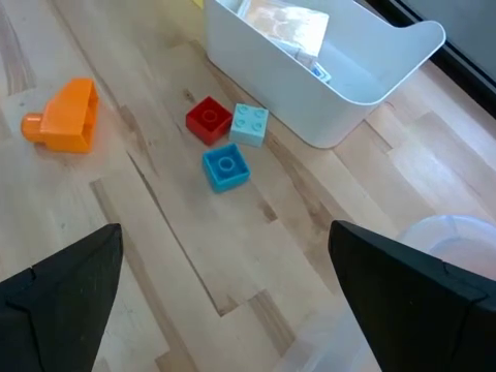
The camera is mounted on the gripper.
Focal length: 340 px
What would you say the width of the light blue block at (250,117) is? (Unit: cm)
3.1 cm
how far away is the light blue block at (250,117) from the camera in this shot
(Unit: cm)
Roughly 31.6 cm from the viewpoint.
